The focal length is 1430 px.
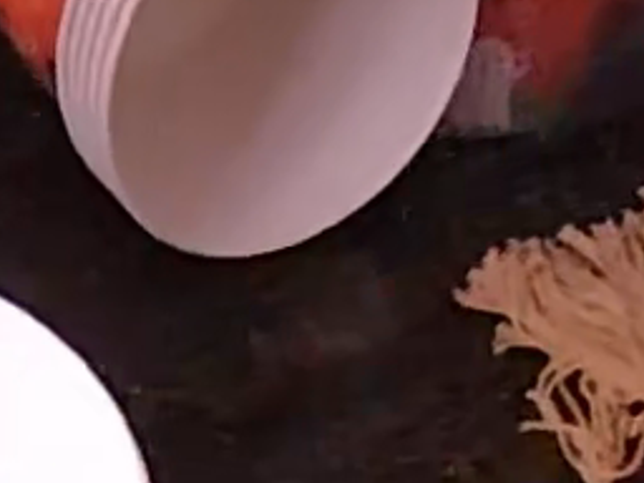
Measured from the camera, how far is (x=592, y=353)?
1.778 ft

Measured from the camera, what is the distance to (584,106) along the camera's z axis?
0.639 meters

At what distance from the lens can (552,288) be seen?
0.566 metres

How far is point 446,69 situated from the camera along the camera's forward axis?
57.0 cm

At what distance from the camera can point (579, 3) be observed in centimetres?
61.6

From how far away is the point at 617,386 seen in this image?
0.532m

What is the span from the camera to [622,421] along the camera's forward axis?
52.7cm

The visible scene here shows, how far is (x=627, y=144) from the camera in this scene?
0.658 m

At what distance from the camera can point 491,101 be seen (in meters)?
0.636
